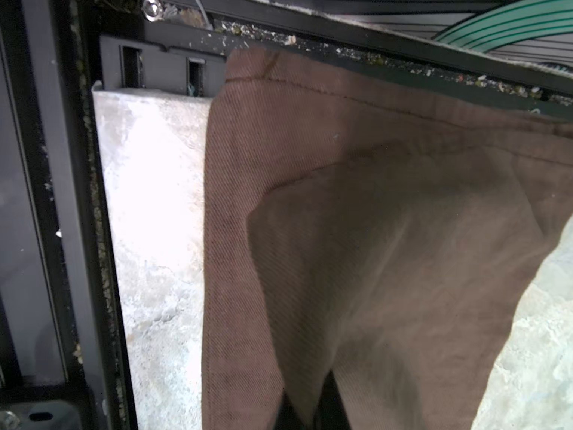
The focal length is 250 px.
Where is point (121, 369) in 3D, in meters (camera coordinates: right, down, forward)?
(-0.100, 0.088, 0.161)

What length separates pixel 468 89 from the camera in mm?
186

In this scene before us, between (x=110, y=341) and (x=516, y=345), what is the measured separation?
0.308 meters

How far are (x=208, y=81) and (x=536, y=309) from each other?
28.9cm

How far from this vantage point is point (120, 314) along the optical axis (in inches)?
5.98

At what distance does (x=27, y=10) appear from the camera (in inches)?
4.16

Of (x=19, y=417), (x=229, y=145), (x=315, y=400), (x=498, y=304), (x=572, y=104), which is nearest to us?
(x=315, y=400)

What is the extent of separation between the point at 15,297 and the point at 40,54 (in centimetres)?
10.8

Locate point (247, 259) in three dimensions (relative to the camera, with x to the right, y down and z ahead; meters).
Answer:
(-0.021, 0.023, 0.142)

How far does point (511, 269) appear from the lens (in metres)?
0.162

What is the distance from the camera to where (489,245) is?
0.146 m

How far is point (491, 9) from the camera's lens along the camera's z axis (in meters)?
0.127

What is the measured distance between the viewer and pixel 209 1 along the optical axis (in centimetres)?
15.1

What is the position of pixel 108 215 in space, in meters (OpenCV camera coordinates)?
(-0.088, 0.000, 0.133)

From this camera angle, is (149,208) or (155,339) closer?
(149,208)

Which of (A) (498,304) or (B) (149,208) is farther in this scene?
(A) (498,304)

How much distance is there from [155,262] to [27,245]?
2.13 inches

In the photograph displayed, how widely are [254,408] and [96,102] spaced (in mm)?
188

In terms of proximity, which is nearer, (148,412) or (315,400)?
(315,400)

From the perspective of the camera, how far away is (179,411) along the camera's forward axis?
17.4 centimetres

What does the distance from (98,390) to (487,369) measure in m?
0.282

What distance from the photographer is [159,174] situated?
128mm

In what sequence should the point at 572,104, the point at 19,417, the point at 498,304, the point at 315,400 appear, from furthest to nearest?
the point at 572,104 → the point at 498,304 → the point at 19,417 → the point at 315,400
